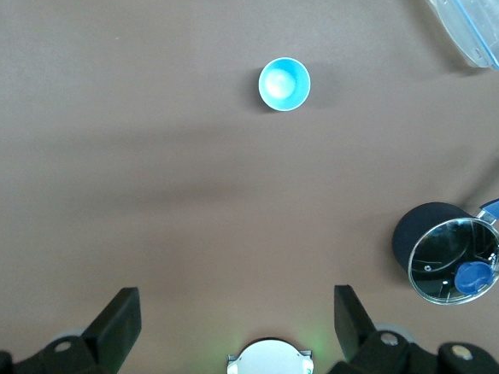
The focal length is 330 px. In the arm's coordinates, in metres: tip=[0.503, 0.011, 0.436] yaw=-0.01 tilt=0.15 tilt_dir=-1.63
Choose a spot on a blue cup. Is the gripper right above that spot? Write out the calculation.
Blue cup: pixel (285, 81)
Spot straight below the gripper: (253, 138)
Gap right in the image ≈ 0.057 m
Gap up in the image ≈ 0.097 m
Image right, in the arm's axes = (cos(yaw), sin(yaw)) = (cos(-0.01), sin(-0.01)) = (1.000, -0.010)
Image up, in the arm's axes = (-sin(yaw), cos(yaw)) = (0.010, 1.000)
Move = gap right * image right + gap up * image up = 0.057 * (1.000, -0.010) + 0.097 * (0.010, 1.000) = (0.058, 0.096) m
Target = tip + move = (0.503, 0.011) + (0.058, 0.096) = (0.561, 0.107) m
Distance to move = sqrt(0.058^2 + 0.096^2) = 0.112 m
Lined up (within 0.02 m)? 0.112 >= 0.02, so no
